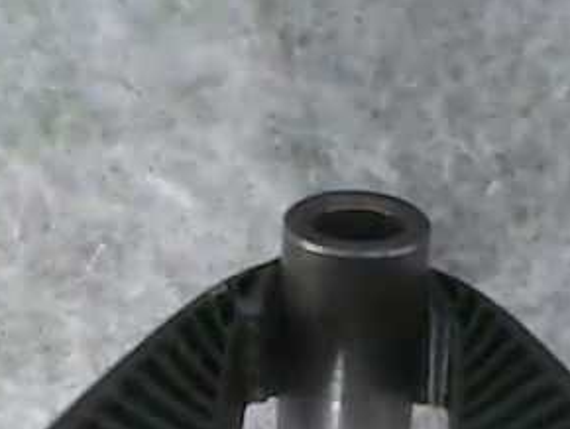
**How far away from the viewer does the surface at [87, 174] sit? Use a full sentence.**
The estimated depth of the surface at [87, 174] from the camera is 0.142 m.

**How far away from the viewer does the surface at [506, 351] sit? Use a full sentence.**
The estimated depth of the surface at [506, 351] from the camera is 0.106 m.

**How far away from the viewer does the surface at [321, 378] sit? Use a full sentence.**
The estimated depth of the surface at [321, 378] from the camera is 0.115 m.

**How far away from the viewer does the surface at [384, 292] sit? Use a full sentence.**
The estimated depth of the surface at [384, 292] from the camera is 0.110 m.

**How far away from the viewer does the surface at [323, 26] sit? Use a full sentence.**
The estimated depth of the surface at [323, 26] from the camera is 0.126 m.

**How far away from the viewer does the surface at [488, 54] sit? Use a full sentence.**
The estimated depth of the surface at [488, 54] from the camera is 0.124 m.

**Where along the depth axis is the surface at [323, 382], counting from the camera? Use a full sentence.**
From the lens, the surface at [323, 382] is about 0.116 m away.

